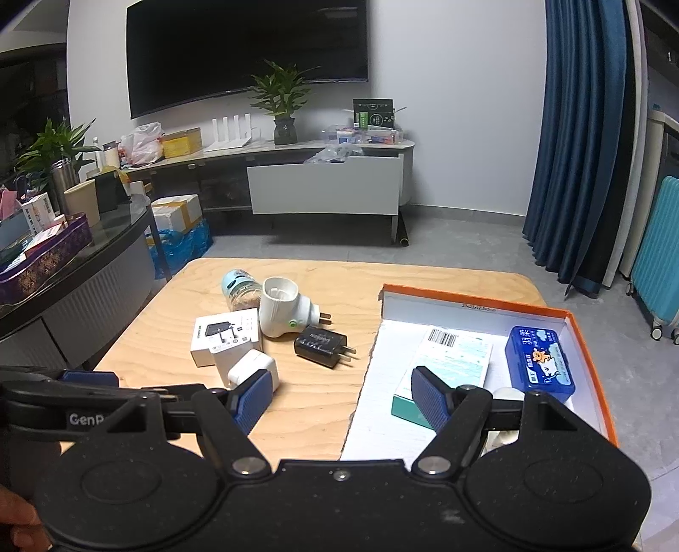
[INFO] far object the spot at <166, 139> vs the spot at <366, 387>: spot at <166, 139>
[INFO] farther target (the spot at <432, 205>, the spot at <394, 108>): spot at <432, 205>
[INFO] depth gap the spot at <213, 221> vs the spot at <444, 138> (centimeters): 21
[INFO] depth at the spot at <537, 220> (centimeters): 130
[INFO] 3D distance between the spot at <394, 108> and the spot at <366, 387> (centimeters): 145
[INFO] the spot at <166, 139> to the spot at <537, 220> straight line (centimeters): 191
